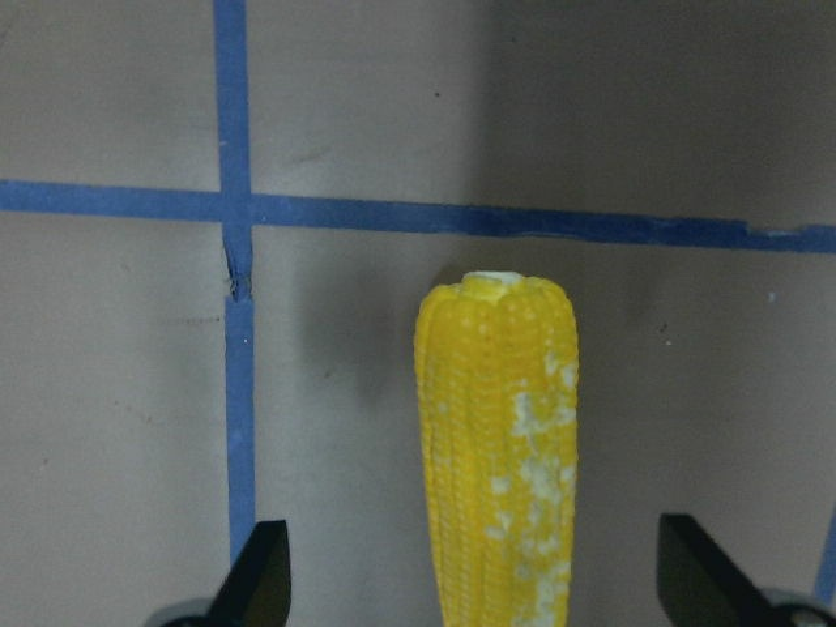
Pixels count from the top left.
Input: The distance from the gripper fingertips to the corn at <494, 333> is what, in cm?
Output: approx. 5.3 cm
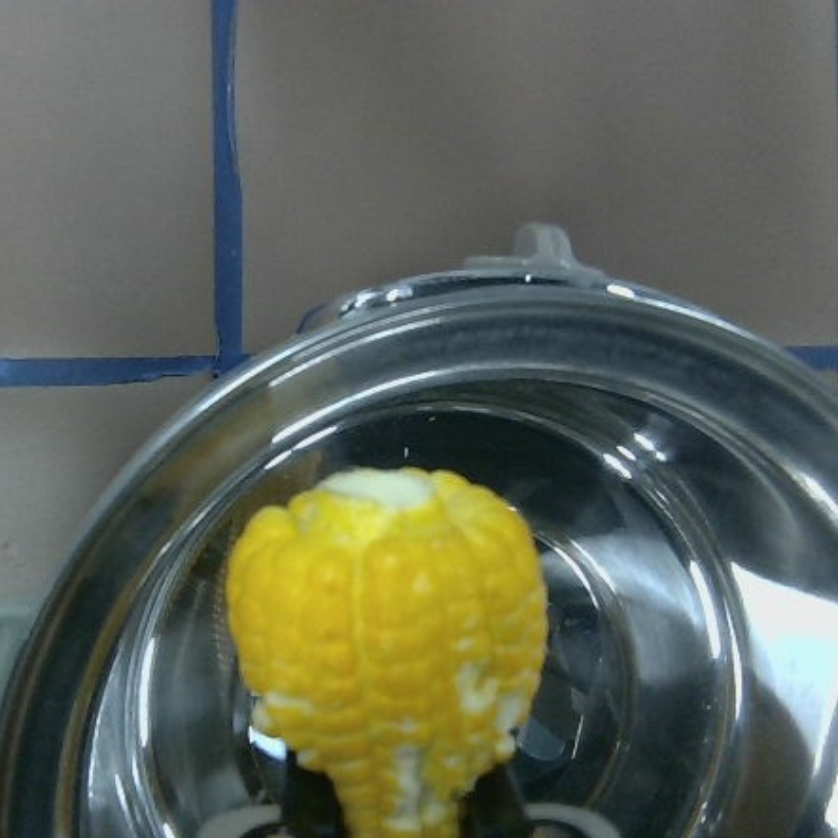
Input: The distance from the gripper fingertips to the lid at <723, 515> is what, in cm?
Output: approx. 12.6 cm
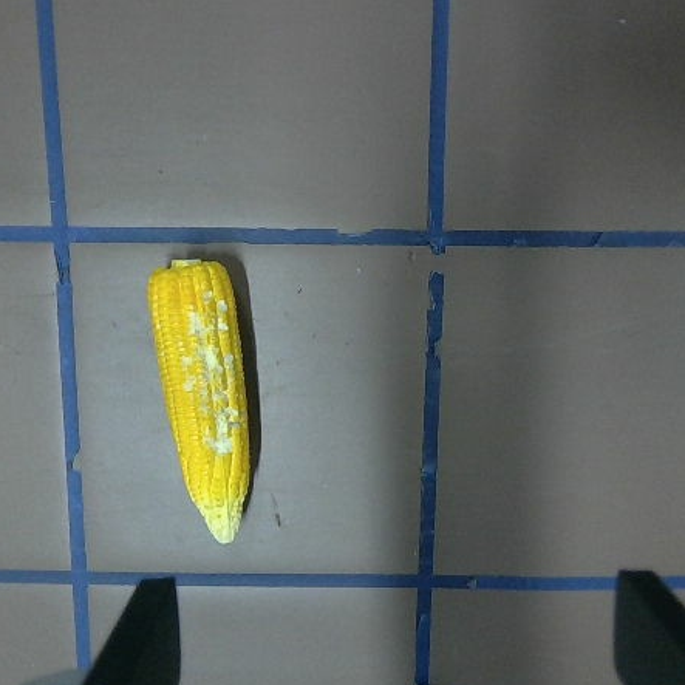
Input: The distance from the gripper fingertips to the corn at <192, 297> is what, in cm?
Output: approx. 24.3 cm
